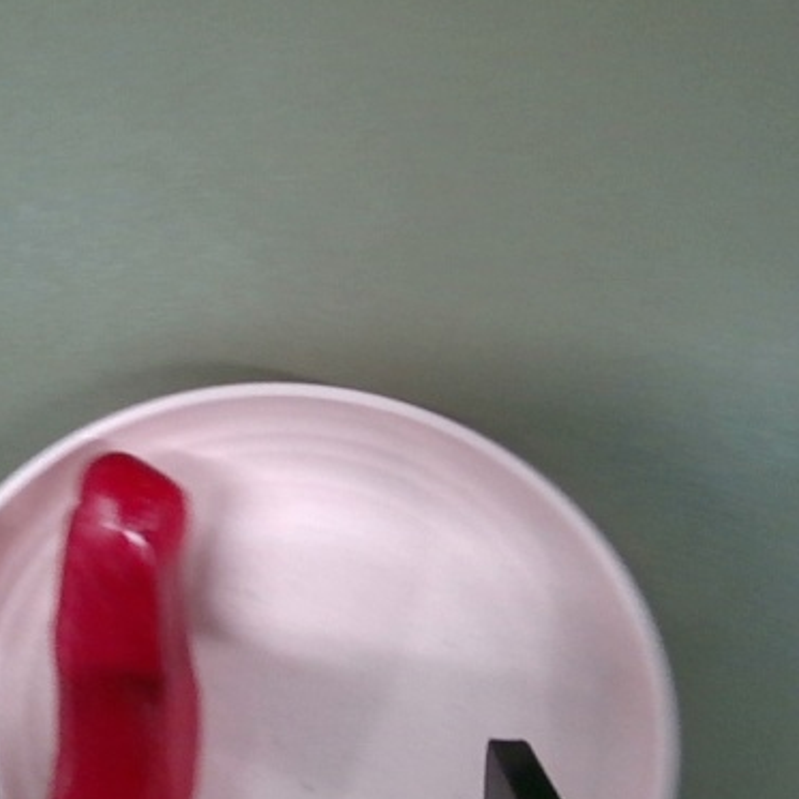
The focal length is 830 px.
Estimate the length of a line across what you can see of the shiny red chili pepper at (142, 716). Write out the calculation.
True size ≈ 3.6 cm
Opposite edges: (59, 709), (198, 722)
Size in the image = √((198 − 59)² + (722 − 709)²) = 140 px
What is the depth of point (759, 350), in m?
0.219
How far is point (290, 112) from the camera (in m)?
0.211
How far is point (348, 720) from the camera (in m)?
0.232
